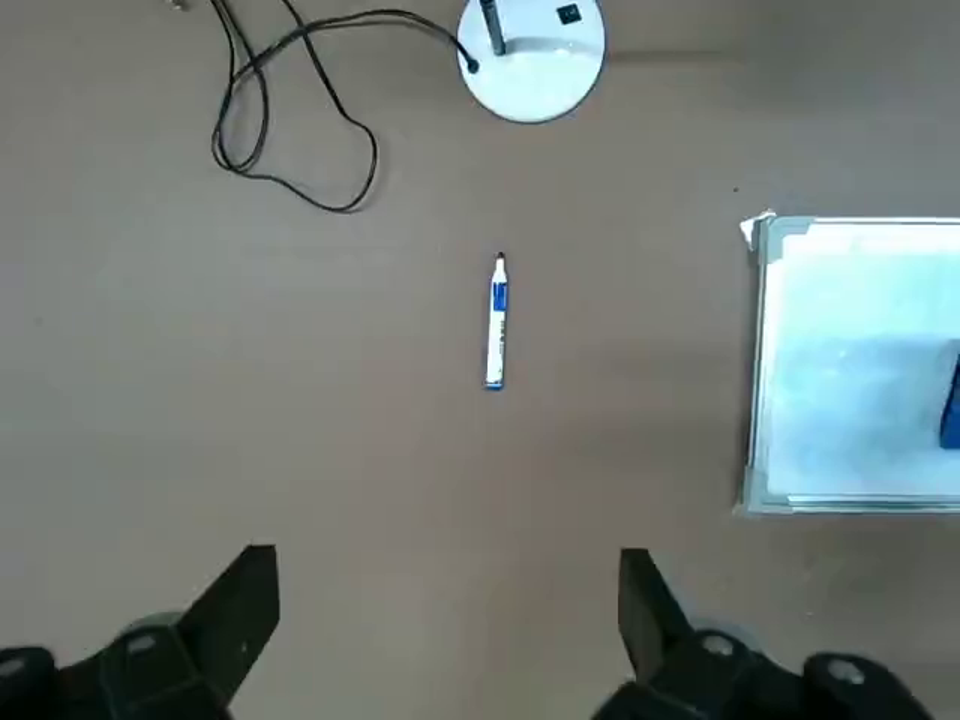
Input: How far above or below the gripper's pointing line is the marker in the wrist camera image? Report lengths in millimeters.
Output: up by 40 mm
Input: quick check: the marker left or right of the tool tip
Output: right
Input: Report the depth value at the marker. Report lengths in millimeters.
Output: about 582 mm
